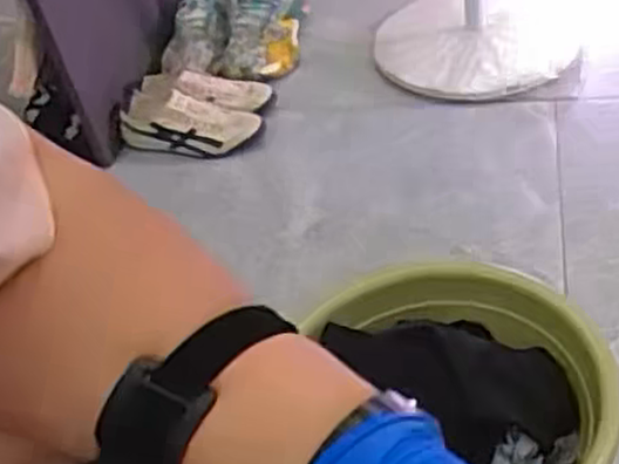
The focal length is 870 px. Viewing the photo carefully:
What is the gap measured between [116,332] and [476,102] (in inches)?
46.05

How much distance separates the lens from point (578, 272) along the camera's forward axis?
1.153 metres

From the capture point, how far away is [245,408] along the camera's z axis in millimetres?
347

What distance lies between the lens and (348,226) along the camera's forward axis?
53.34 inches

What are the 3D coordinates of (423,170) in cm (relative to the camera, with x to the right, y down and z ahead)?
(18.5, -10.0, 139.5)

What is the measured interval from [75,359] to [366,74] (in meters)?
1.256

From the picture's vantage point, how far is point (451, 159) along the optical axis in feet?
4.586

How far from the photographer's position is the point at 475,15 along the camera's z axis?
160.7 cm

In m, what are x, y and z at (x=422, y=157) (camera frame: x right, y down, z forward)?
(0.186, -0.122, 1.415)

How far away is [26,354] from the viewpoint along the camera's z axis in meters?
0.385

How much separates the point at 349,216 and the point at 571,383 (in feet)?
1.726

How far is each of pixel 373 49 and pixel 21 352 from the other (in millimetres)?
1285

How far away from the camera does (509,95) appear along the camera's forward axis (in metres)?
1.451

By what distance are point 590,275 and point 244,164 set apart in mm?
611

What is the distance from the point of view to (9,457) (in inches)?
17.55

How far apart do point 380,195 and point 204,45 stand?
0.463m

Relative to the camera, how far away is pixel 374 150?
145.3 centimetres

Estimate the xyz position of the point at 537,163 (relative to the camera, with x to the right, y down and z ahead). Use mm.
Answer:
(356, -108, 1324)

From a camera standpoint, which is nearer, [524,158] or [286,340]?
[286,340]

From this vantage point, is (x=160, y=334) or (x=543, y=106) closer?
(x=160, y=334)

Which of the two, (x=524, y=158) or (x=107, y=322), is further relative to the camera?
(x=524, y=158)
